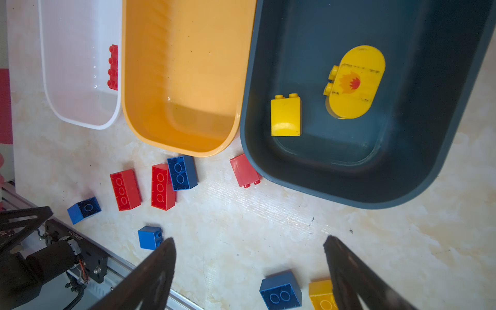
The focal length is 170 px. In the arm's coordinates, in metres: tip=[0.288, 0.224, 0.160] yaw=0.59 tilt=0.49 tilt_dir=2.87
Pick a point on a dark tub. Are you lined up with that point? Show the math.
Dark tub: at (322, 150)
Where the gripper would land: (284, 177)
Gap right in the picture ~ 0.046 m
Gap up in the picture ~ 0.036 m
Picture right, in the arm's axes = (cos(yaw), sin(yaw)) = (cos(0.59), sin(0.59)) = (0.831, 0.556)
Picture up, in the arm's axes = (-sin(yaw), cos(yaw)) = (-0.556, 0.831)
Move = gap right * picture right + gap up * picture up = 0.046 * (0.831, 0.556) + 0.036 * (-0.556, 0.831) = (0.018, 0.055) m
New position = tip + move = (0.288, 0.224) + (0.018, 0.055) = (0.306, 0.279) m
Length of the move = sqrt(0.018**2 + 0.055**2) = 0.058 m
Lined up (within 0.02 m)? 0.058 >= 0.02, so no
